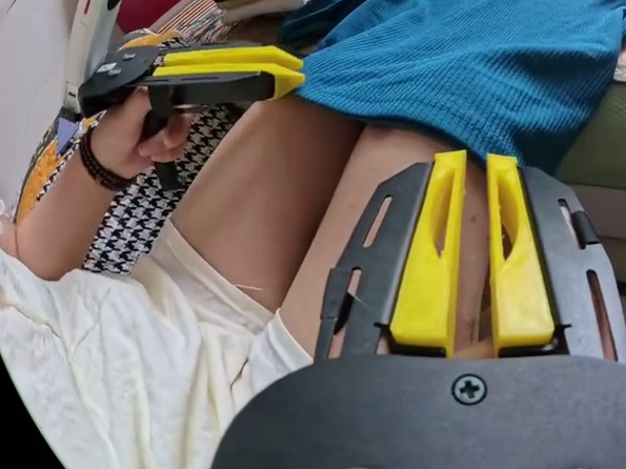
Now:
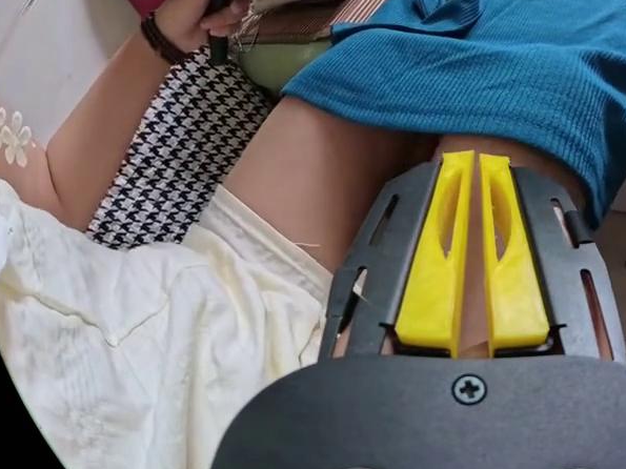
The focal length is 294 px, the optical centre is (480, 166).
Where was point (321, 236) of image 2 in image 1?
[261, 275]
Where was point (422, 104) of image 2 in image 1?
moved
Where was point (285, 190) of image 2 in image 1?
[231, 224]
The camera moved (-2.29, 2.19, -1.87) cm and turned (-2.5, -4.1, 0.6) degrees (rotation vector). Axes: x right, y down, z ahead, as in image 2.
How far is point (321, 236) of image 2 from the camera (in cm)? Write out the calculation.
In image 1: (261, 275)
Lens distortion: too large to triangulate
Depth by eye ~ 24.2 cm
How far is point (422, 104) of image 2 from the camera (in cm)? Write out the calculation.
In image 1: it moved, so can't triangulate
Depth by eye ~ 23.5 cm
